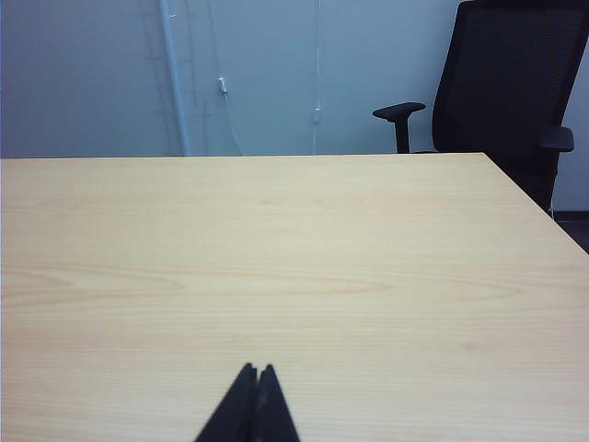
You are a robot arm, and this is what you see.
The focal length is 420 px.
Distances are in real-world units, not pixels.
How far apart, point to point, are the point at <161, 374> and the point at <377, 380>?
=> Roughly 15.4 centimeters in a straight line.
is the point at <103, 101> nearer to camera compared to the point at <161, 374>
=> No.
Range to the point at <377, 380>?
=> Roughly 29.0 centimeters from the viewpoint.
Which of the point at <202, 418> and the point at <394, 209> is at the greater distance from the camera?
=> The point at <394, 209> is further away.
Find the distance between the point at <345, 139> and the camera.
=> About 179.2 centimeters from the camera.
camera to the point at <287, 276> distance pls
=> 40.6 centimeters from the camera.
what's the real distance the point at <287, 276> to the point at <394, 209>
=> 19.0 centimeters
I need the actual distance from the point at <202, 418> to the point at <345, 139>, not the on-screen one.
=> Best guess: 161.5 centimeters.
